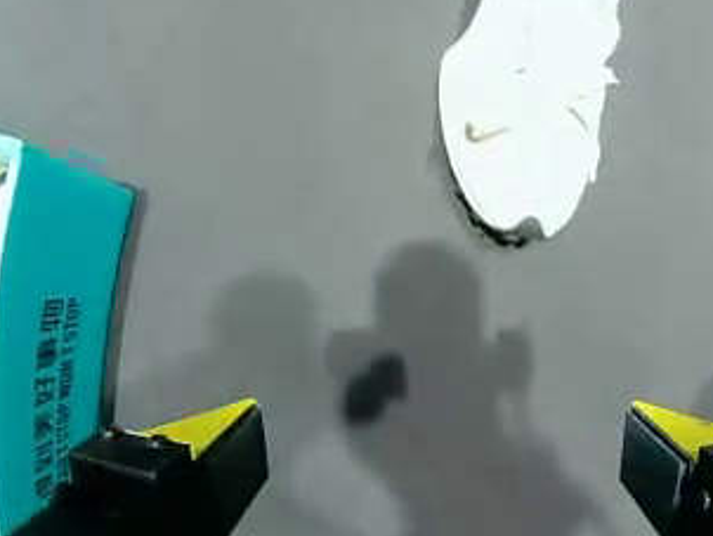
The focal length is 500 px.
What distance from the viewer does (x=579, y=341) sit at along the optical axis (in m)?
0.333

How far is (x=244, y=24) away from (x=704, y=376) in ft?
1.523

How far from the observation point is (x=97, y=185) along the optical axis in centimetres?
30.0

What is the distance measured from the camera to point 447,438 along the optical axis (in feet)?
1.104

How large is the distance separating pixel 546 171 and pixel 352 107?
147mm

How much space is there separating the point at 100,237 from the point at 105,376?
0.109 m

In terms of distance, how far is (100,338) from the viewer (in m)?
0.334

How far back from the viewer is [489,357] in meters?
0.337

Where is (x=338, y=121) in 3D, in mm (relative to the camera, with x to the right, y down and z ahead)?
(-15, -103, 346)

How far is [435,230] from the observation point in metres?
0.341

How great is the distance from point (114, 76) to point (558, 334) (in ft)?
1.312

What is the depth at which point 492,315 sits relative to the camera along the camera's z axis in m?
0.338

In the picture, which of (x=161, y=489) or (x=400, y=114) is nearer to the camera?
(x=161, y=489)

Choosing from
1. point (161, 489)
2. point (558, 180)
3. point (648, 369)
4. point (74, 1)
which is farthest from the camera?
point (74, 1)

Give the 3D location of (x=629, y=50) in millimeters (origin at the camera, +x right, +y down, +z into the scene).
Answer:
(217, -179, 337)

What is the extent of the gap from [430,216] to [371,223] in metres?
0.041

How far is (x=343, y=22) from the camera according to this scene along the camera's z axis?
1.144ft

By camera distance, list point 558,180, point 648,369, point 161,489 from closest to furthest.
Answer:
point 161,489 < point 558,180 < point 648,369

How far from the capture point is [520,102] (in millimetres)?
270

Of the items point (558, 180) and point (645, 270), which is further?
point (645, 270)

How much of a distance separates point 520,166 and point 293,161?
0.157 meters

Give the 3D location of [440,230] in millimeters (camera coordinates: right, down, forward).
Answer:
(57, -26, 341)

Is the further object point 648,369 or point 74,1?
point 74,1
